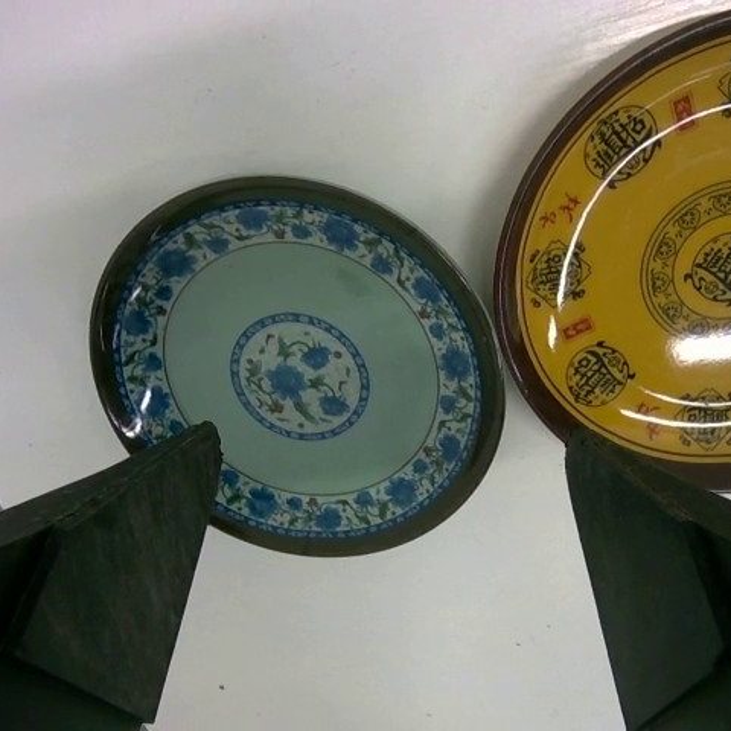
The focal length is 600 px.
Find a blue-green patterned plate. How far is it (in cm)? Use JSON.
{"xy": [276, 311], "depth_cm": 21.4}
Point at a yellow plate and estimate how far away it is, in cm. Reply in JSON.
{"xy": [698, 262], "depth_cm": 19.2}
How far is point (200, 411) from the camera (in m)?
0.234
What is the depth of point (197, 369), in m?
0.226
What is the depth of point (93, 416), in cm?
25.6
